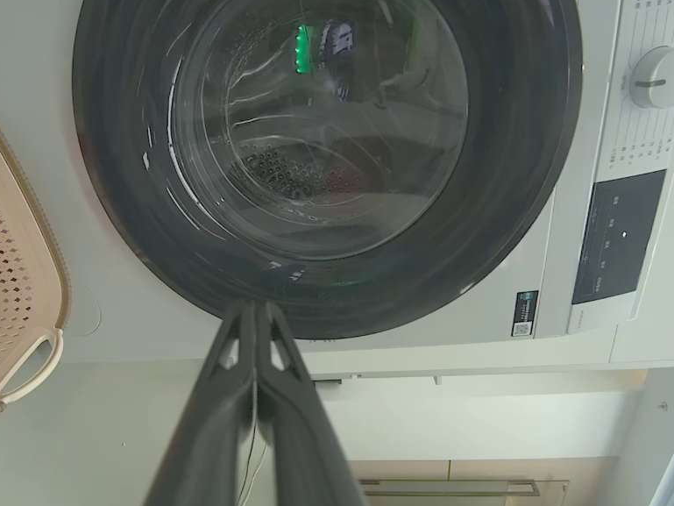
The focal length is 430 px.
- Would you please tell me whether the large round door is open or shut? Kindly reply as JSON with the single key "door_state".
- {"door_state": "shut"}
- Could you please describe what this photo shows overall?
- The photo shows a white front-loading washing machine, which appears turned sideways in the picture, with a dark-rimmed round door, a dial and a dark control panel. Part of a beige basket with small holes is visible at the left edge. The dark jaws of a gripper reach in from the bottom.
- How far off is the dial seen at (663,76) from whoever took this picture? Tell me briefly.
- 415 millimetres or so.
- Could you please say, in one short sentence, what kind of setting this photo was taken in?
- It was taken indoors, in what looks like a laundry area.
